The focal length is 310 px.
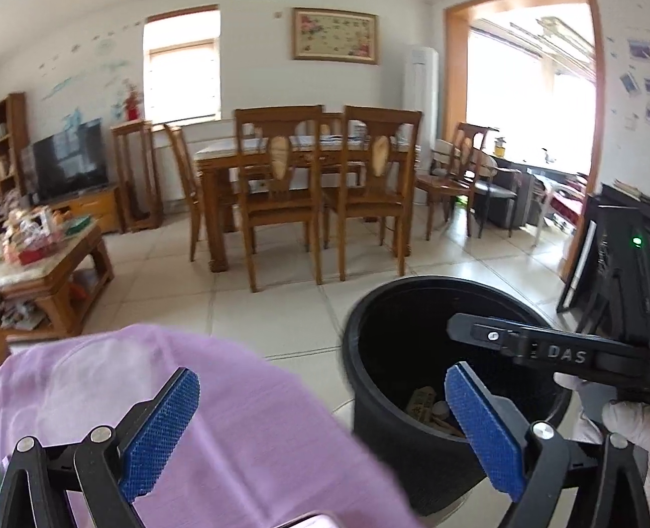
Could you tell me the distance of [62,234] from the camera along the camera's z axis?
1.421m

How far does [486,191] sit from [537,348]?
110.15 inches

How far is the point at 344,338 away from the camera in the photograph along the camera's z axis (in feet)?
1.088

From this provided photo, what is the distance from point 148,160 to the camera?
8.828ft

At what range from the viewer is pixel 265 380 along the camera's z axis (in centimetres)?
27.7

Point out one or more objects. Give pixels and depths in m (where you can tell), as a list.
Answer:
- purple cloth [229, 399]: 0.252 m
- cluttered coffee table [27, 268]
- round black trash bin [378, 349]: 0.423 m

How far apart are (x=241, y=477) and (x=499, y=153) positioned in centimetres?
348.3

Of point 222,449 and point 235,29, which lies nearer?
point 222,449

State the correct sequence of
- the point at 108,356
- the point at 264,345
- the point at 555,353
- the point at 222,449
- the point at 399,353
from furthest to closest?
the point at 264,345 > the point at 399,353 > the point at 108,356 > the point at 222,449 > the point at 555,353

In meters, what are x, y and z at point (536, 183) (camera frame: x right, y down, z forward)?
(2.359, -0.939, 2.820)

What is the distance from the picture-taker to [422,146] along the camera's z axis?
323.7 centimetres

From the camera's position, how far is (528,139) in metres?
3.597

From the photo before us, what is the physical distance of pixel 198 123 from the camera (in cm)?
297.9

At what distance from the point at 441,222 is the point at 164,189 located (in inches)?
117.50

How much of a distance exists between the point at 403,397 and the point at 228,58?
3542 millimetres

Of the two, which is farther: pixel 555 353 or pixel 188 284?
pixel 188 284

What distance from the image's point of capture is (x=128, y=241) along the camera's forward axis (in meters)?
2.536

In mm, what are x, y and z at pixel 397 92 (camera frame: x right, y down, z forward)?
(868, -2084, 3290)
